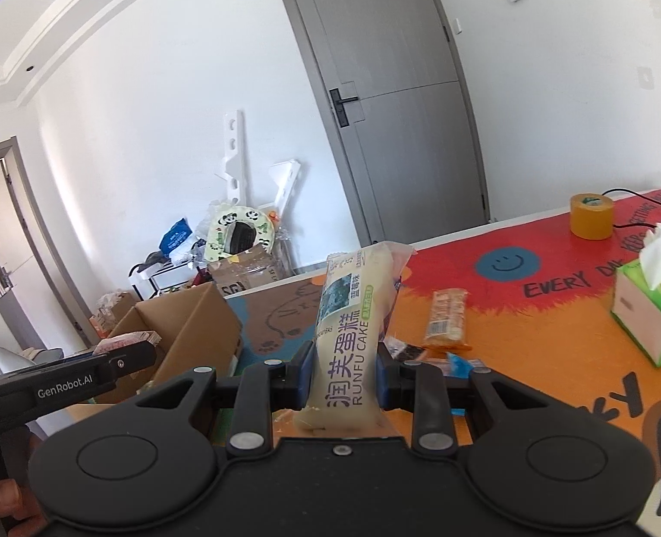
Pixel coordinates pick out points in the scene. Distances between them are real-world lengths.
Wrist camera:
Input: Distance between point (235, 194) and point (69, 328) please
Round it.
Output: 211 centimetres.
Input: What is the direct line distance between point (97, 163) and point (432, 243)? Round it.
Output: 235 centimetres.
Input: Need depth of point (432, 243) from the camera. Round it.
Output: 51 centimetres.
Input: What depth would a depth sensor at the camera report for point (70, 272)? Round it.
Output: 206 centimetres.
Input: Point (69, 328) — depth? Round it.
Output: 219 centimetres.
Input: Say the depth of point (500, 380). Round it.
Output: 8 centimetres.
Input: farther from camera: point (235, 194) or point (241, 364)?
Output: Point (235, 194).
